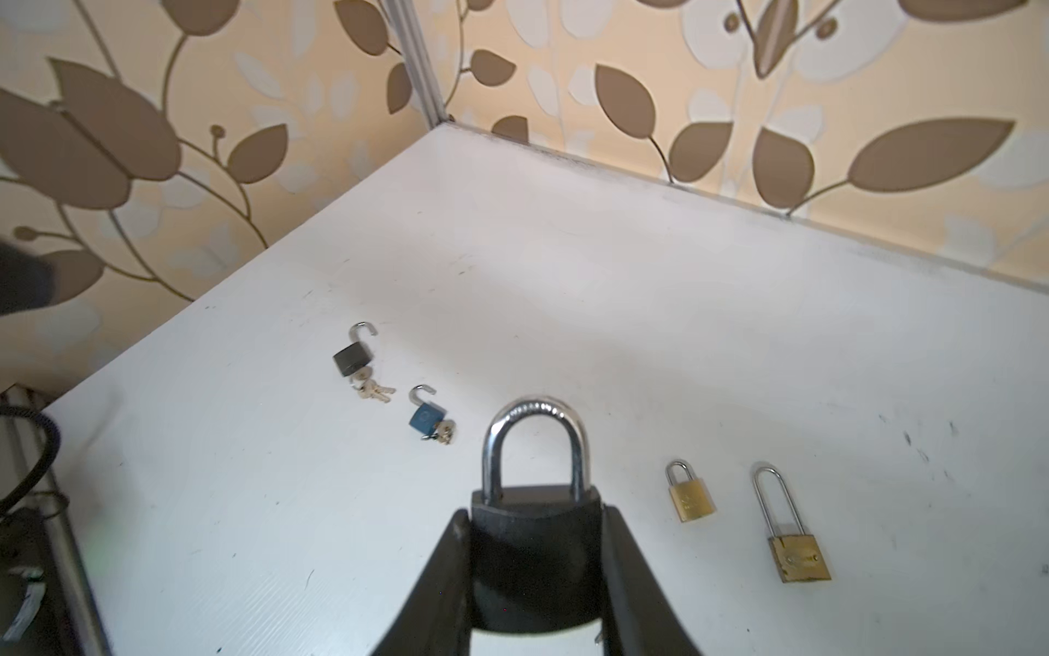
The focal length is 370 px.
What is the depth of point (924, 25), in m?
0.32
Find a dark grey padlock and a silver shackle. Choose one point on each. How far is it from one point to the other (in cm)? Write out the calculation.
Dark grey padlock: pixel (537, 527), depth ≈ 8.3 cm
Silver shackle: pixel (530, 406), depth ≈ 9.4 cm
Difference in the image plane ≈ 2.3 cm
Depth difference = 9.4 - 8.3 = 1.1 cm
Total distance = √(difference in the image plane² + depth difference²) = √(2.3² + 1.1²) = 2.5 cm
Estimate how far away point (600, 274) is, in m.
0.45
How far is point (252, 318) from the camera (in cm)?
48.6
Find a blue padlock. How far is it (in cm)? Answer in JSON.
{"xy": [428, 420], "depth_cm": 35.5}
